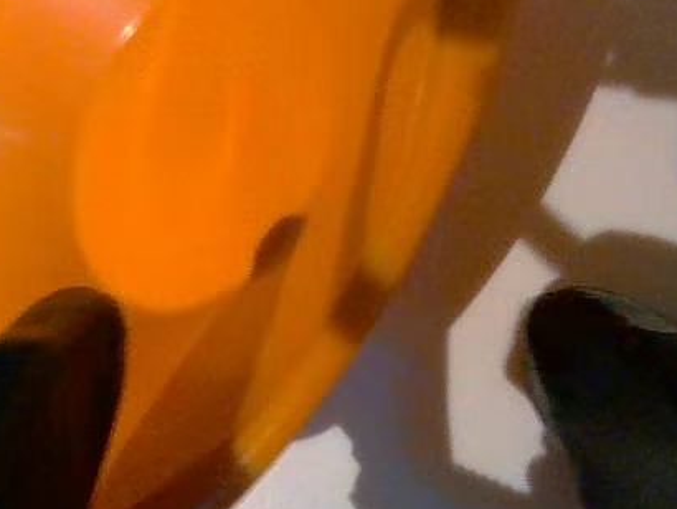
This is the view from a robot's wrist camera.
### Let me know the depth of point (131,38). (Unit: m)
0.191

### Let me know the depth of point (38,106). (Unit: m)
0.195

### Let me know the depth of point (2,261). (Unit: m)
0.179

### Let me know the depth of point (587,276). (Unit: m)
0.106

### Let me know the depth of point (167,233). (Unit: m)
0.167

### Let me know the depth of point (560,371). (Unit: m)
0.094

